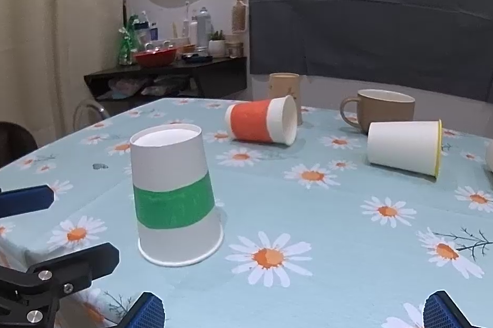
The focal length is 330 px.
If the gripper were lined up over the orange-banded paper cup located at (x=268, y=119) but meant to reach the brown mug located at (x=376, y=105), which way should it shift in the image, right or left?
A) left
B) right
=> B
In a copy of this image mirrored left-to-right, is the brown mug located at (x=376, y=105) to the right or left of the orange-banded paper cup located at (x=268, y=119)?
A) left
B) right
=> A
